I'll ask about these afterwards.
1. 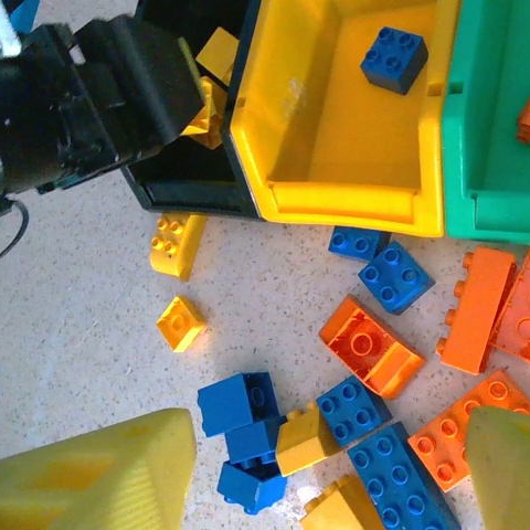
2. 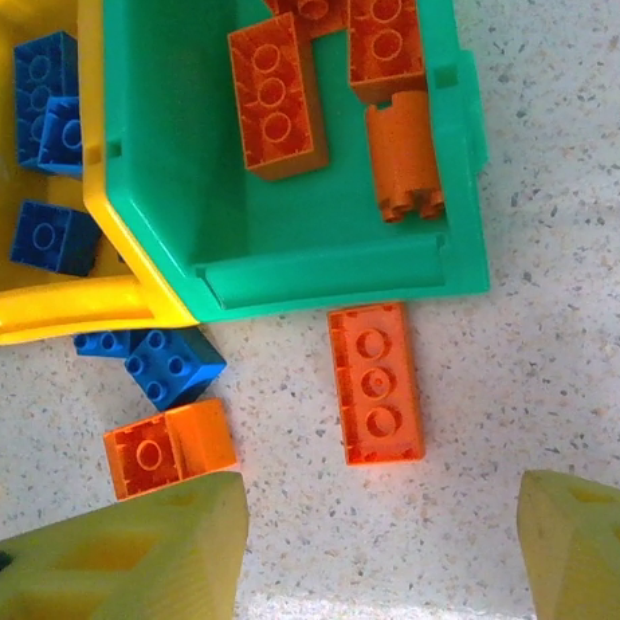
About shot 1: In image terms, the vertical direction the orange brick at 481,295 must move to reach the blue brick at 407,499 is down.
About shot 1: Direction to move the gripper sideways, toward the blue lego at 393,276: right.
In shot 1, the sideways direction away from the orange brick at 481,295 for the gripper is left.
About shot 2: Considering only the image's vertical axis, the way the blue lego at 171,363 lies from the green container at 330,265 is down.
